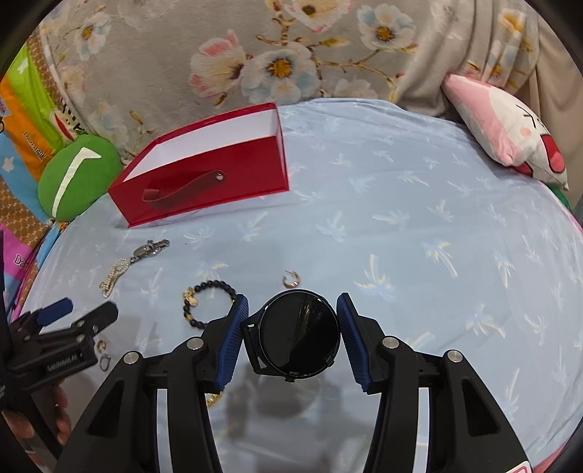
[request] Along the viewing direction, how far away is pixel <454, 205>? Roughly is fine.
[reply] about 27 cm
[request] Along the viewing direction, how far away is pixel <210, 124>? Roughly is fine.
[reply] about 46 cm
[request] Along the viewing direction, how far away is pixel <135, 214>? Roughly is fine.
[reply] about 35 cm
[request] Along the viewing direction, how far away is pixel <155, 110>? Roughly is fine.
[reply] about 51 cm
[request] Along the viewing direction, how far away is pixel <322, 142>? Roughly is fine.
[reply] about 46 cm
